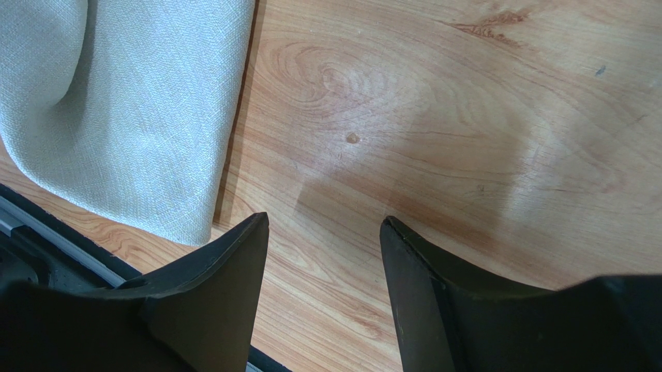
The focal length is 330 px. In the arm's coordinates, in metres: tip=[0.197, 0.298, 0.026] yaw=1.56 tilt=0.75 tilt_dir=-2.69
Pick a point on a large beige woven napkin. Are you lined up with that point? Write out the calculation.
Large beige woven napkin: at (122, 67)
Where the gripper would land if lowered vertically: (336, 214)
Error right in the picture ≈ -0.119 m
Error up in the picture ≈ 0.073 m
Picture right, in the arm's axes = (cos(yaw), sin(yaw)) = (cos(1.56), sin(1.56)) = (0.011, 1.000)
Picture up, in the arm's axes = (-sin(yaw), cos(yaw)) = (-1.000, 0.011)
Move = error right × picture right + error up × picture up = -0.119 × (0.011, 1.000) + 0.073 × (-1.000, 0.011) = (-0.074, -0.118) m
Target = tip + move = (0.197, 0.298) + (-0.074, -0.118) = (0.123, 0.180) m
Length of the move = √((-0.074)² + (-0.118)²) = 0.139 m
Lined up (within 0.02 m)? 0.139 ≥ 0.02, so no
